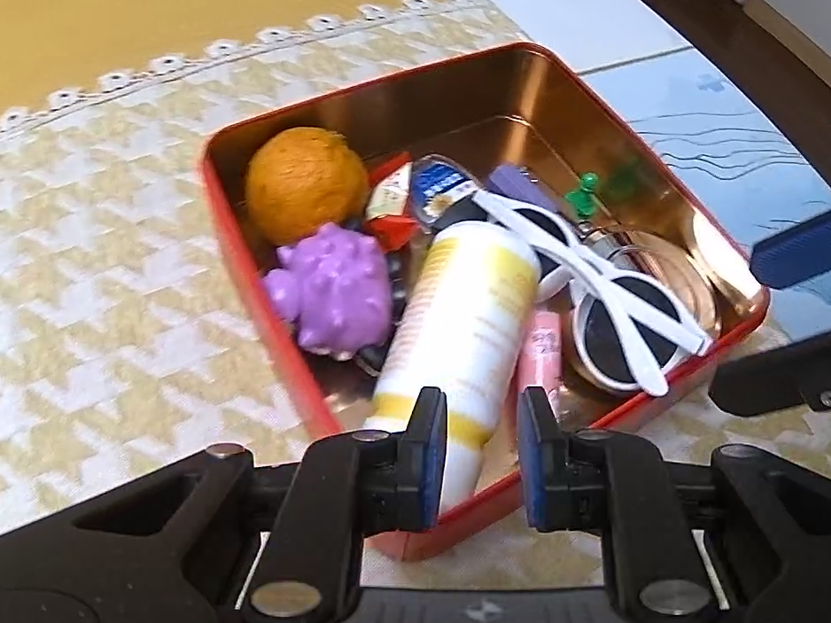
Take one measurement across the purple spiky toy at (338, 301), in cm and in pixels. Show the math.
Actual size ≈ 4.7 cm
Edge pixels: (306, 237), (362, 348)
Size in the image = sqrt((362 - 306)^2 + (348 - 237)^2) = 124 px
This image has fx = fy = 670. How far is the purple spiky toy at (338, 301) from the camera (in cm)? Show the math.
Distance = focal length * actual size / size in the image = 670 * 4.7 / 124 = 25.4 cm
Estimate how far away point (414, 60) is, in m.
0.41
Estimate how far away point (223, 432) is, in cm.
25.2
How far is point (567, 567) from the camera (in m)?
0.24
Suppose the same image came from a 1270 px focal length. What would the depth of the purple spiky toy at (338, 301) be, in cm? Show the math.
Distance = focal length * actual size / size in the image = 1270 * 4.7 / 124 = 48.1 cm
